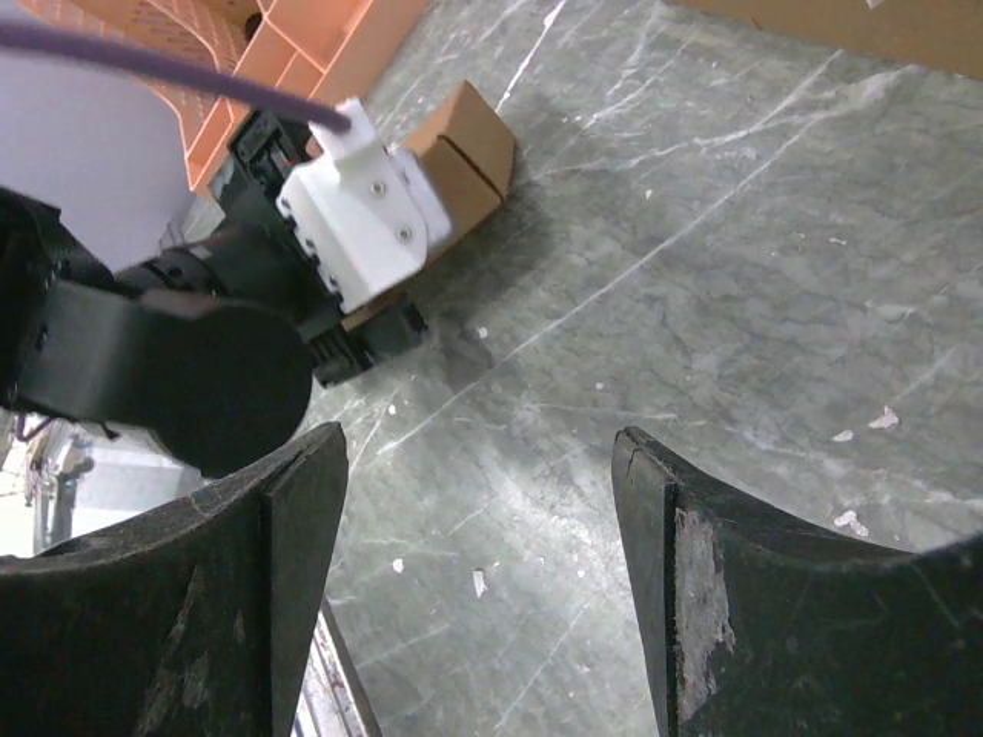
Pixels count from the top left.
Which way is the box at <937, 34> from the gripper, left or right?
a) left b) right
b)
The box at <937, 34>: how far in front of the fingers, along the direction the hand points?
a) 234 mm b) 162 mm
b)
